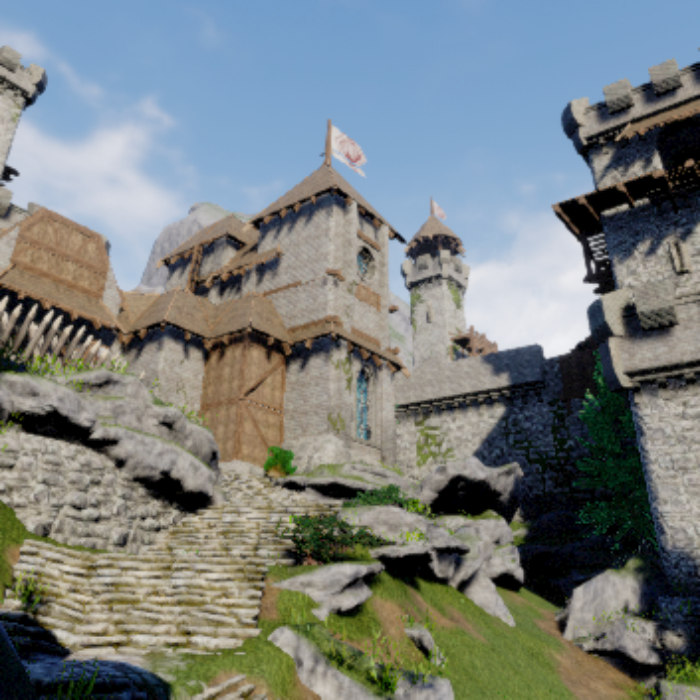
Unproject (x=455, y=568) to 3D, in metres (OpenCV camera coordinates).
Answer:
(3.52, 7.27, 23.08)

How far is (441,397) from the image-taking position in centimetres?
4686

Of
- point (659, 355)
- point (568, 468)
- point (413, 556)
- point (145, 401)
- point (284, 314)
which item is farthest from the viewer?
point (568, 468)

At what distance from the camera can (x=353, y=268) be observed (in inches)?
1389

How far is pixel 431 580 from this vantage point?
22240 millimetres

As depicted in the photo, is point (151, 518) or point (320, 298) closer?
point (151, 518)

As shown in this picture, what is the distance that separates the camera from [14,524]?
1556cm

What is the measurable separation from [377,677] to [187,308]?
2434 centimetres

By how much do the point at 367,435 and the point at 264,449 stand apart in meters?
5.65

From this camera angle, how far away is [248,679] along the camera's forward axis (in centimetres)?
1230

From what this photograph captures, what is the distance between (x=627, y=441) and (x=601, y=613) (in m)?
16.3

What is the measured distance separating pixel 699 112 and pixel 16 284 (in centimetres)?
3447

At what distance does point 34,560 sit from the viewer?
14.4 m

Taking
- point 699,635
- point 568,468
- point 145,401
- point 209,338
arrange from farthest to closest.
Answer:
point 568,468
point 209,338
point 699,635
point 145,401

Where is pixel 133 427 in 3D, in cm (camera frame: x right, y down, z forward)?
(-679, 229, 1999)

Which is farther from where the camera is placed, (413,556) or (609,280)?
(609,280)

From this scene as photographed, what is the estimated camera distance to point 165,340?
3176 cm

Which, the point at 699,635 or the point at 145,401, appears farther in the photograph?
the point at 699,635

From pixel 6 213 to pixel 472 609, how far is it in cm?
3738

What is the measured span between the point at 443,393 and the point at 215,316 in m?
18.8

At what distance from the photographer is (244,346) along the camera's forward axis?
32.1 meters

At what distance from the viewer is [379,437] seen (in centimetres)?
3489

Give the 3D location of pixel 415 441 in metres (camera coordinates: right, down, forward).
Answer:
(4.64, 6.30, 47.84)
